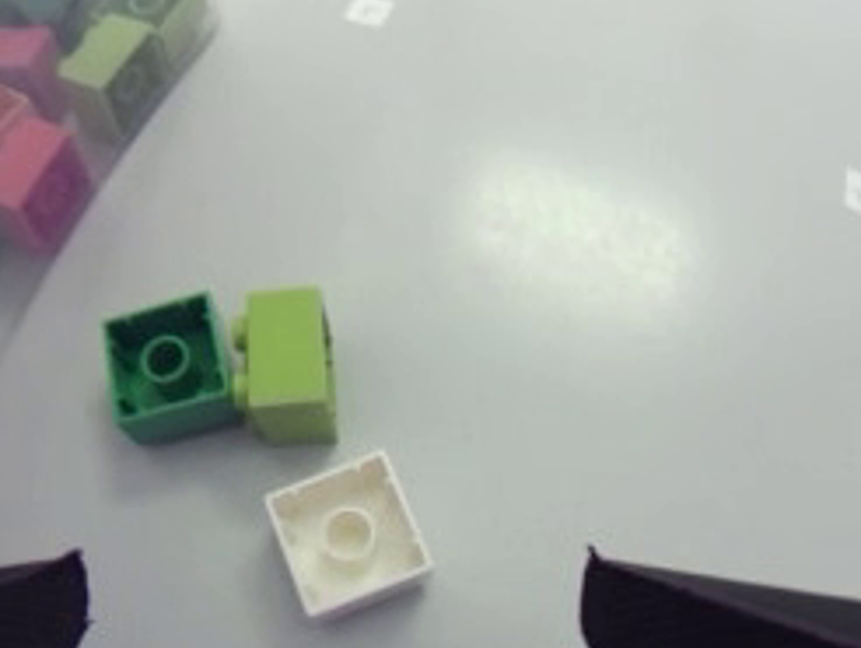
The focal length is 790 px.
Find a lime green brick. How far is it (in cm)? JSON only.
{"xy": [281, 338], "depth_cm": 19.6}
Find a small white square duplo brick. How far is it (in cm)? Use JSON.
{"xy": [344, 523], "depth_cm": 18.7}
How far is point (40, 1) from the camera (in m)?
0.182
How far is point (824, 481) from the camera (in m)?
0.197
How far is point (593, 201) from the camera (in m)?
0.239
